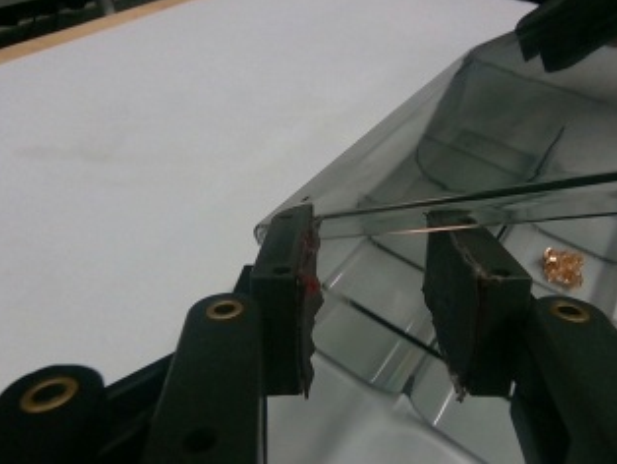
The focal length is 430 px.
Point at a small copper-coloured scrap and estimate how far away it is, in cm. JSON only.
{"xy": [562, 262], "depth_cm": 19.4}
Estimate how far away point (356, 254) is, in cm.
19.4
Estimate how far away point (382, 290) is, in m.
0.18
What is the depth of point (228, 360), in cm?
6.1
